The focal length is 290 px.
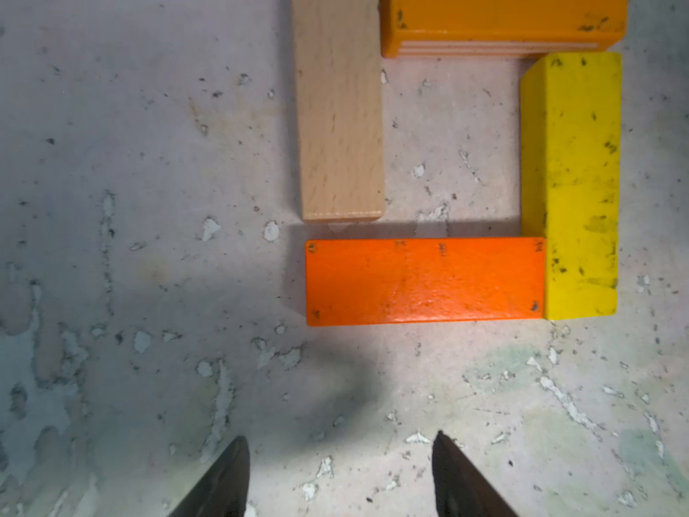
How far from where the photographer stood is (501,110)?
0.391ft

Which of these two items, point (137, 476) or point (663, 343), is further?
point (663, 343)

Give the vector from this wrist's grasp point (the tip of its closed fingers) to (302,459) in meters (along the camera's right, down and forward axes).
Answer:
(-0.015, 0.020, 0.020)

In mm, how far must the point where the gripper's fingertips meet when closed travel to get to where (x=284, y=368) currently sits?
33

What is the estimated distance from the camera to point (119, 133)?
0.103 metres

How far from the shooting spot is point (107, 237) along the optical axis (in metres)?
0.104

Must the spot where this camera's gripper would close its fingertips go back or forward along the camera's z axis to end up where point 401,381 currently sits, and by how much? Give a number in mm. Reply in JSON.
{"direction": "forward", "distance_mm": 24}

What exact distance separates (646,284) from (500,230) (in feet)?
0.235

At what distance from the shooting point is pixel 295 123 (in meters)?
0.110

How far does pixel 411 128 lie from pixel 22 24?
0.137 metres

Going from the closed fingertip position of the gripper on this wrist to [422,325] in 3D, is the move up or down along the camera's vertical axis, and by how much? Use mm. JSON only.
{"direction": "up", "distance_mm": 30}

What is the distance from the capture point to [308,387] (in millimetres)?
112

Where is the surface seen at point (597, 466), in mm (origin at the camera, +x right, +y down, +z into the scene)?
(115, 88, 128)

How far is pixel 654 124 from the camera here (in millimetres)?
127

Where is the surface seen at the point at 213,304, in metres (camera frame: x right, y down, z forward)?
(-0.050, 0.017, 0.108)

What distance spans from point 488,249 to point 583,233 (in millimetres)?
36

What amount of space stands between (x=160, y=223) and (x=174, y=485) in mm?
94

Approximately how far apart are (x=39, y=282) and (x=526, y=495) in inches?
8.34

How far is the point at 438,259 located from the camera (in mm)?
106

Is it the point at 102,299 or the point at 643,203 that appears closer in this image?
the point at 102,299

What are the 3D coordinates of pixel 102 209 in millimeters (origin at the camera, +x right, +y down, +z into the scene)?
(-86, -16, 103)

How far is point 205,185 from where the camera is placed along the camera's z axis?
0.107 meters

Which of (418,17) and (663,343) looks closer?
(418,17)

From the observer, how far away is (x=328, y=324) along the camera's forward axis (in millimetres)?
102

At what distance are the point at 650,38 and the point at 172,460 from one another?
0.248m
